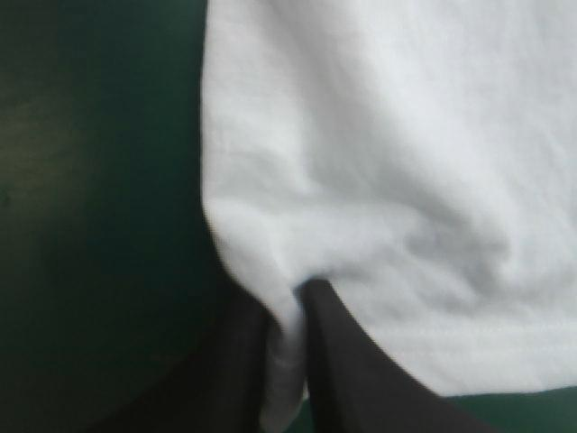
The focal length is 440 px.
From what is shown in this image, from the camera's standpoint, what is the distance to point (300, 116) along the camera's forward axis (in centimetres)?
10.4

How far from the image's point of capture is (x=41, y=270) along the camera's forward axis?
10.7 cm

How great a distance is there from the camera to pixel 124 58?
0.309 ft

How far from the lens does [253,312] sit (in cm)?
9.7

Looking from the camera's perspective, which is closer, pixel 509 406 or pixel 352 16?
pixel 352 16

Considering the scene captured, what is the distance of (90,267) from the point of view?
108mm

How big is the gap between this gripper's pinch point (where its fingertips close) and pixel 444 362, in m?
0.047

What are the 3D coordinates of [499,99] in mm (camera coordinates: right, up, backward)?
(54, 24, -113)

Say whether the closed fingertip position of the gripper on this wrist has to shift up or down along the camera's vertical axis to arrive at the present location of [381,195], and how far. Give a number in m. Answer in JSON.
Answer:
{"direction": "up", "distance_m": 0.031}

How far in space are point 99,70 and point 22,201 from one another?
35 mm

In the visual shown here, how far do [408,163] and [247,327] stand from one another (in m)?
0.053

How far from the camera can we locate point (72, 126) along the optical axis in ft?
0.319

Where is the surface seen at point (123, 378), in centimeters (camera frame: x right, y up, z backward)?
(-4.3, -4.9, -11.9)

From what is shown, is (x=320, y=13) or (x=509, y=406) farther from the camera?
(x=509, y=406)

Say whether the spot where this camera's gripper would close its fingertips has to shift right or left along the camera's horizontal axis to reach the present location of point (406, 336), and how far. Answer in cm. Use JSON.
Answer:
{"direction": "right", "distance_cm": 3.2}

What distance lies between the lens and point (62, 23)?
0.091 meters

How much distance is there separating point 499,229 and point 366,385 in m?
0.065

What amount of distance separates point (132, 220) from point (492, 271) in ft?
0.306

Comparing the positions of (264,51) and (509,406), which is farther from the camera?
(509,406)

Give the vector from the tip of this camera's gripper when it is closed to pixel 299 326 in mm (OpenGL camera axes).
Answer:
(2, 0, 12)

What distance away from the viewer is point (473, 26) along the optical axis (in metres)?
0.107

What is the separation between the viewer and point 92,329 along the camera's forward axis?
0.114 m

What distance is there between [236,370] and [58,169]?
60 mm

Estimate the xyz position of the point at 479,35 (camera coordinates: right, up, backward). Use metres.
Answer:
(0.046, 0.038, -0.108)

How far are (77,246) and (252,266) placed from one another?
0.136ft
